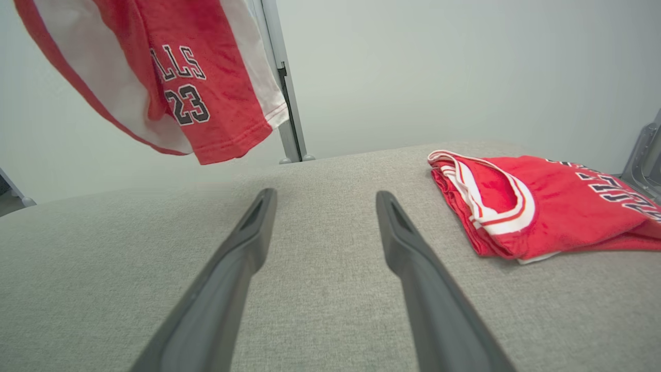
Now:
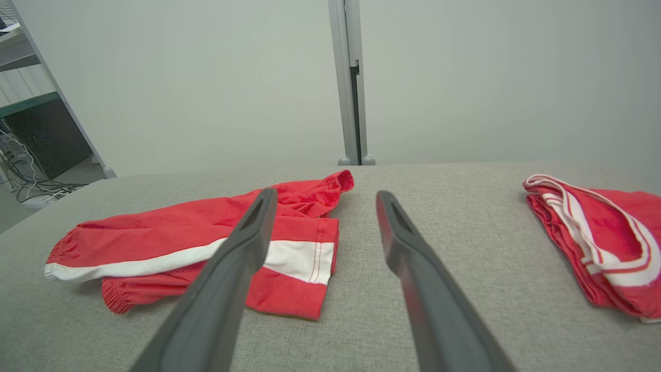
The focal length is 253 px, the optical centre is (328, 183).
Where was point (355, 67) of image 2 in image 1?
[282, 69]
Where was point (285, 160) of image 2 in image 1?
[225, 168]
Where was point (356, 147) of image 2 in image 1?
[295, 147]
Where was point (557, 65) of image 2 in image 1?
[462, 56]
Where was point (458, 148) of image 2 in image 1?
[389, 139]
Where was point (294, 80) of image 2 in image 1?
hidden
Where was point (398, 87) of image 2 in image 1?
[326, 86]
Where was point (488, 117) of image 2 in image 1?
[410, 107]
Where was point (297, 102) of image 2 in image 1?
hidden
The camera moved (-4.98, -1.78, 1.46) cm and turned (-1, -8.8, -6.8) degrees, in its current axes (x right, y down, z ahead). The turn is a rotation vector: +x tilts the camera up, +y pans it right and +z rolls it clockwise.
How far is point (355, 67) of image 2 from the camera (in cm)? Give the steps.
Same point in image 1: (282, 69)
Lens distortion: small
Without the rotation = (282, 69) rotated by (1, 8.8, 6.8) degrees = (335, 63)
Shift in x = 335 − 355 = -20 px
Pixels from centre = 335 − 328 = 7 px
Depth = (focal length × move right − pixels from centre × move ahead) / shift = (253 × (-4.98) − 7 × 1.46) / (-20) = (-1259.94 − 10.22) / (-20) = -1270.16 / (-20) = 63.5 cm
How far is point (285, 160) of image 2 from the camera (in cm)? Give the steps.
Same point in image 1: (225, 168)
Lens distortion: small
Without the rotation = (225, 168) rotated by (1, 8.8, 6.8) degrees = (270, 155)
Shift in x = 270 − 285 = -15 px
Pixels from centre = 270 − 328 = -58 px
Depth = (focal length × move right − pixels from centre × move ahead) / shift = (253 × (-4.98) − (-58) × 1.46) / (-15) = (-1259.94 − (-84.68)) / (-15) = -1175.26 / (-15) = 78.4 cm
